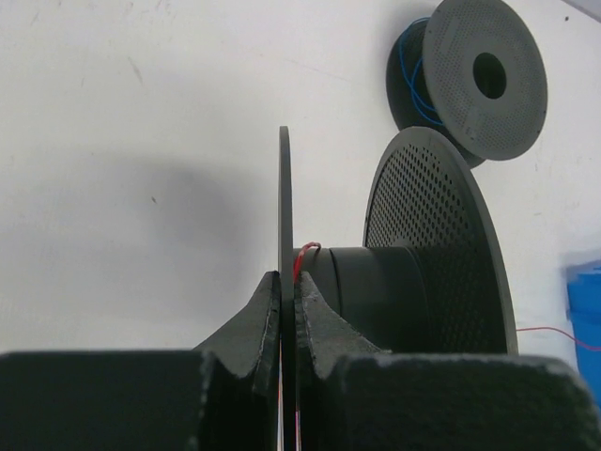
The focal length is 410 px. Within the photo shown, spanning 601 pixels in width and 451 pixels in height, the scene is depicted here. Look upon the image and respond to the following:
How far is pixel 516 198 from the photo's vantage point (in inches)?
22.71

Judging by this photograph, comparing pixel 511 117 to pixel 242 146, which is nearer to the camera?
pixel 242 146

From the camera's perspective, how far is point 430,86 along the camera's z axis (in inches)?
16.90

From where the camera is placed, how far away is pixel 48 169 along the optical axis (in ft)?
1.097

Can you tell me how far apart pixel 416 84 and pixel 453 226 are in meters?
0.400

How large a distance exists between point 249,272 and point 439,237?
10.60 inches

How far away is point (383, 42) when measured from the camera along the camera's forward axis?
49.6cm

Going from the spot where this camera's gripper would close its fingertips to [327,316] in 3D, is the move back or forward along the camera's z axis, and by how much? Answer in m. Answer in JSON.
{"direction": "back", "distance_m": 0.052}

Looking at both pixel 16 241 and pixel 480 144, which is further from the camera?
pixel 480 144

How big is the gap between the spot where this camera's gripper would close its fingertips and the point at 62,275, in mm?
268

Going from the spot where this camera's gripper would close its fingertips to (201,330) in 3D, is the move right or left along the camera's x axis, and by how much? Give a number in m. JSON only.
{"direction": "left", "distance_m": 0.089}

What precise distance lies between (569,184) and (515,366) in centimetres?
72.3

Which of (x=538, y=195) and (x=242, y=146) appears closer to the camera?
(x=242, y=146)

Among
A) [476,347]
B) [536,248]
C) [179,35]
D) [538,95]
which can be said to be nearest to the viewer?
[476,347]

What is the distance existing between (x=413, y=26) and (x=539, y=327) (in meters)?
0.443

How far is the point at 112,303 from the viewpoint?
1.138 ft

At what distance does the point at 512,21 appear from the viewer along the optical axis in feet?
1.619

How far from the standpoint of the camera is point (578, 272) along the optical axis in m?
0.623

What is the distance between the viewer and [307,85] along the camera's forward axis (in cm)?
44.6

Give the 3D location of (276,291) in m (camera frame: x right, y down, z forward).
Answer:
(-0.007, 0.019, 0.116)

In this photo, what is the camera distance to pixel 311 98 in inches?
17.60

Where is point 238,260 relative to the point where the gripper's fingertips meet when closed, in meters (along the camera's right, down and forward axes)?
(-0.057, 0.014, 0.248)

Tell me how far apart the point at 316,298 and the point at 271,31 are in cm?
39.5

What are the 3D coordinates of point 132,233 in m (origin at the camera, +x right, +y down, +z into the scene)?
(-0.150, 0.007, 0.358)

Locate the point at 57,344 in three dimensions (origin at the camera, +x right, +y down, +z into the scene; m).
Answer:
(-0.200, 0.098, 0.327)

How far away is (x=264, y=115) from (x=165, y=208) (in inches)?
5.50

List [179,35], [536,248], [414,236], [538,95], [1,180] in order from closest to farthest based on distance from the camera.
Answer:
[414,236] < [1,180] < [179,35] < [538,95] < [536,248]
